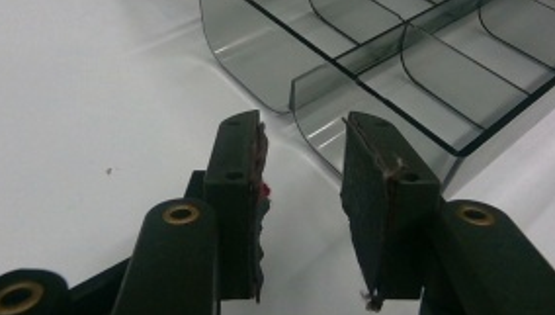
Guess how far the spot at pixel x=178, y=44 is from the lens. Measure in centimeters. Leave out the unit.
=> 20
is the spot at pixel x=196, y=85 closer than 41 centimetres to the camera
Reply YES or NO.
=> YES
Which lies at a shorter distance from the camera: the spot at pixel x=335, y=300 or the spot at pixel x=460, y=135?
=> spot at pixel x=335, y=300
